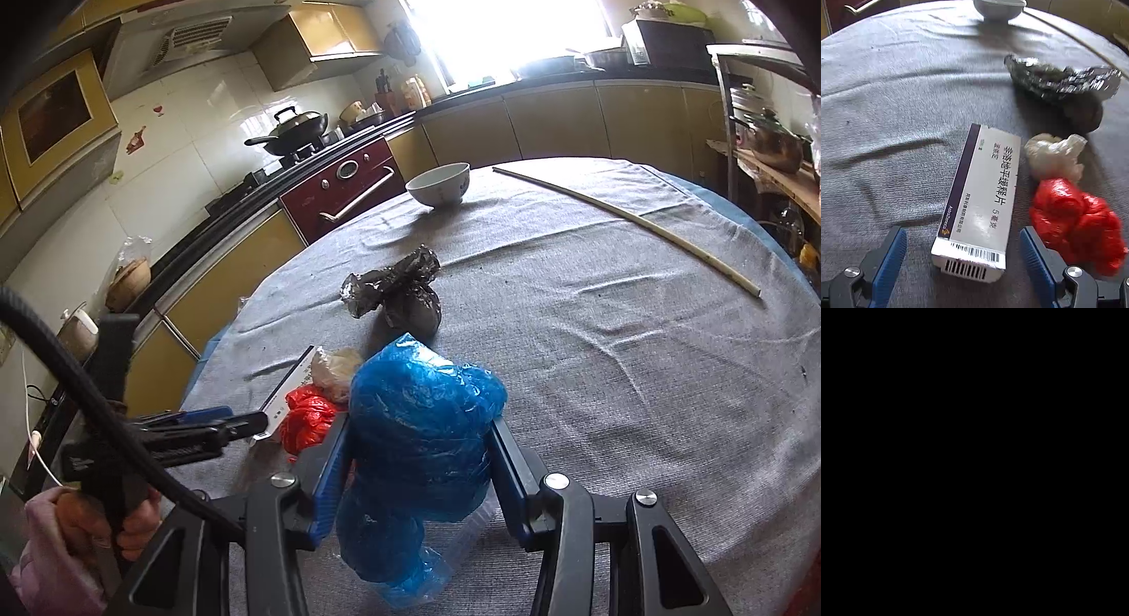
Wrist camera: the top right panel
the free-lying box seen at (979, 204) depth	14.1cm
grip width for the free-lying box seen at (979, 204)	4.4cm
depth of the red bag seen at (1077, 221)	12.1cm
